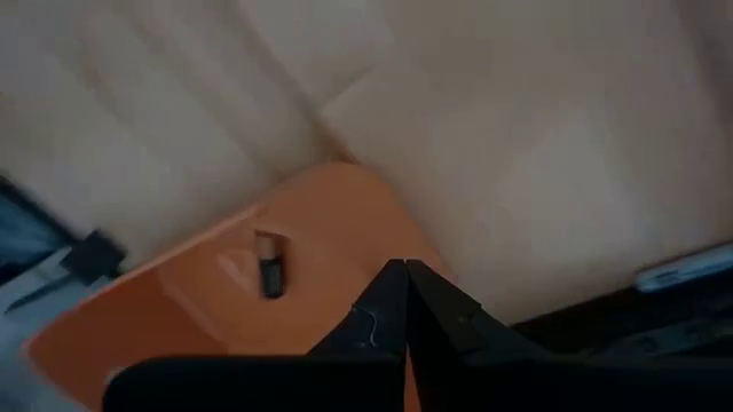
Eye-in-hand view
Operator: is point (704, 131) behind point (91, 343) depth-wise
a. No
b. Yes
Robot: a. No
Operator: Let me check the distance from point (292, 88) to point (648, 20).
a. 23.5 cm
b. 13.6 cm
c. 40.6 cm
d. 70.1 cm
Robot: b. 13.6 cm
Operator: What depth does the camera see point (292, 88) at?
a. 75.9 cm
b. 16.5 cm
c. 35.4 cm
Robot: b. 16.5 cm
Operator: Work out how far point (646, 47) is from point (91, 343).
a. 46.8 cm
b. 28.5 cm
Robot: b. 28.5 cm
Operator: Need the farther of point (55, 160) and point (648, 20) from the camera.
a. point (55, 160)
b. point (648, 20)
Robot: a. point (55, 160)
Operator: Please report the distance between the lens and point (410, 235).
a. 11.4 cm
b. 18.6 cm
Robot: b. 18.6 cm
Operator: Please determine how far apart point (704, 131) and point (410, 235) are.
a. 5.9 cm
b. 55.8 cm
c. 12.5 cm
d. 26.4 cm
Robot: c. 12.5 cm
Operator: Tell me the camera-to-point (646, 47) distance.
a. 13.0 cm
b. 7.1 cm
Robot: a. 13.0 cm
